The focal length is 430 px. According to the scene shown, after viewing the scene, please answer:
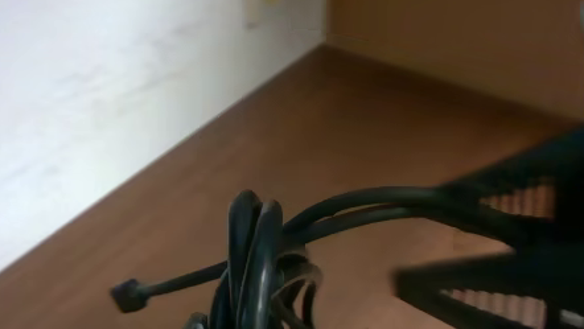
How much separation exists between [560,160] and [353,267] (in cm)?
38.9

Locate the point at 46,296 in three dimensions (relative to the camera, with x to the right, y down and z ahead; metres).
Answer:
(-0.323, 0.174, 0.523)

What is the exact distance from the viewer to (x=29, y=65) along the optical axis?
19.15 inches

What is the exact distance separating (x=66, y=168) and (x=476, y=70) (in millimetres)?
719

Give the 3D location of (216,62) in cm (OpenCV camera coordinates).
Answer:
(-13.3, -17.6, 74.2)

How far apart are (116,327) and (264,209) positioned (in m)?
0.48

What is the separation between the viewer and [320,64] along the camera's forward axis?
3.045 feet

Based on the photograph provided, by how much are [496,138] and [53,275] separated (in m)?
0.71

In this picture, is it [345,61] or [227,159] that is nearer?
[227,159]

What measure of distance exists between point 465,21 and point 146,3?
0.55 meters

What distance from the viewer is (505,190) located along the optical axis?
20.3 cm

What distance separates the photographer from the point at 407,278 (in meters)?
0.18

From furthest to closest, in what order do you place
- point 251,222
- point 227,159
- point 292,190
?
point 227,159
point 292,190
point 251,222

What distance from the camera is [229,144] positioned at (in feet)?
2.43

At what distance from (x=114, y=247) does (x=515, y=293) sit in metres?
0.55

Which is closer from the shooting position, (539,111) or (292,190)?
(292,190)

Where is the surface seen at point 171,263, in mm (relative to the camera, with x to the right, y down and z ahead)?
(-164, 134, 561)

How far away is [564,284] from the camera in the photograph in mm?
140

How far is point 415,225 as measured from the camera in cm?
60.4

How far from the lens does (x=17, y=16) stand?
17.93 inches

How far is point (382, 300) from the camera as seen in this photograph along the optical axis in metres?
0.52

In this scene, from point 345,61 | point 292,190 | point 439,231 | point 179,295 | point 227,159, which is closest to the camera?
point 179,295

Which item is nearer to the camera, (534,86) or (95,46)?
(95,46)
